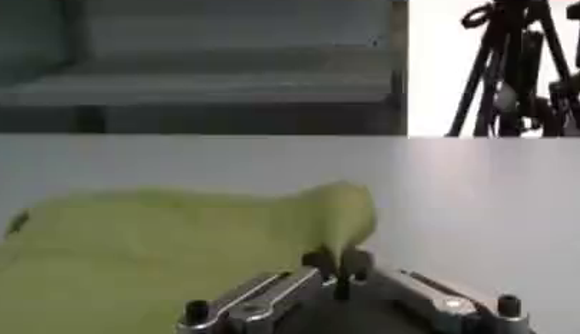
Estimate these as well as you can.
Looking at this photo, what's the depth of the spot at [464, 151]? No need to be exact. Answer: 16 inches
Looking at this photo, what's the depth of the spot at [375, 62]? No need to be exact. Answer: 42 inches
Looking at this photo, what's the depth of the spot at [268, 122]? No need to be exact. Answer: 52 inches
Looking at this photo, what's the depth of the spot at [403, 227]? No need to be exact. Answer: 12 inches
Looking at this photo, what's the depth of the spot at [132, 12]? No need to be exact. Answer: 53 inches
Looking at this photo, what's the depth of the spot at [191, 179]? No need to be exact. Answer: 16 inches
